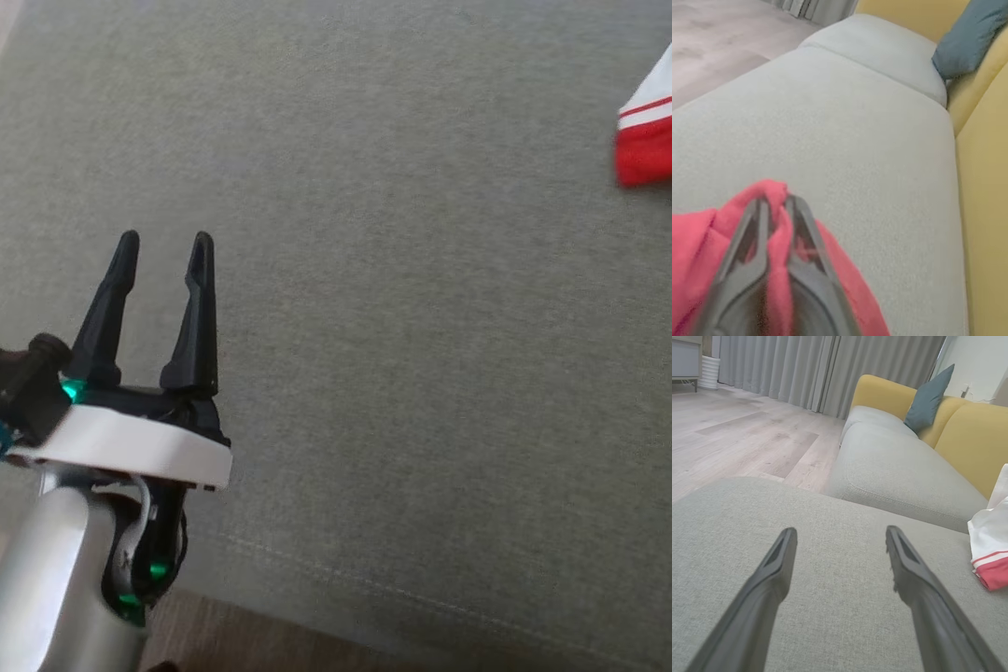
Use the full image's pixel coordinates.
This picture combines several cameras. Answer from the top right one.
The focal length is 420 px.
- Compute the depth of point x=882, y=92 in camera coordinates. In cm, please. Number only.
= 119.6
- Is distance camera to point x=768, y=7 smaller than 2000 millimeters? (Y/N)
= N
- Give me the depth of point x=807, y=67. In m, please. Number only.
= 1.116
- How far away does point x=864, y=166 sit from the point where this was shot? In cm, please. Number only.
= 75.4
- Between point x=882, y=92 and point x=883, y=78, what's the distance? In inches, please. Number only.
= 5.6
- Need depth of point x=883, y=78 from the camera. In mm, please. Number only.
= 1323
